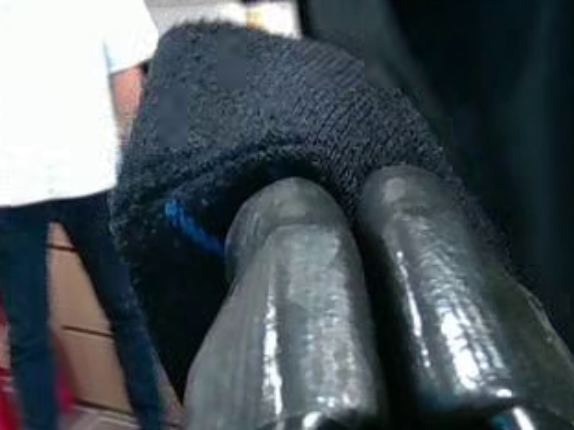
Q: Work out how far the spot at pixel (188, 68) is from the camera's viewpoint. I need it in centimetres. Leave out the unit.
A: 11.6
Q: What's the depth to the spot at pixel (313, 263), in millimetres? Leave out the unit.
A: 67
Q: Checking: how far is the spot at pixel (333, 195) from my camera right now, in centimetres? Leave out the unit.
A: 9.0
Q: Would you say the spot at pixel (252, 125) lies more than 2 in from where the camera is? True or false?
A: true
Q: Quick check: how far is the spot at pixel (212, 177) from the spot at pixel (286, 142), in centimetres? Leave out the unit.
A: 1.1
